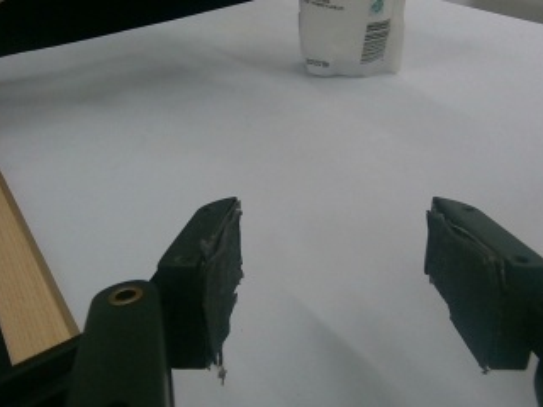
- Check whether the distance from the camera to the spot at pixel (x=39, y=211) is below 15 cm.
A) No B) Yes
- A) No
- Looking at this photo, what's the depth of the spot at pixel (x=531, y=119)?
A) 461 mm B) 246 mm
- B) 246 mm
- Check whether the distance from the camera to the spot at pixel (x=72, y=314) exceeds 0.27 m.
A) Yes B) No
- B) No
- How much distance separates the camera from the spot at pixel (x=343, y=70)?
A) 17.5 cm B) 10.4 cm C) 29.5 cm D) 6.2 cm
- C) 29.5 cm
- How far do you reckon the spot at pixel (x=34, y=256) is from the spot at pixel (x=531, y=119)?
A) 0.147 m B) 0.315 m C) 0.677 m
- B) 0.315 m
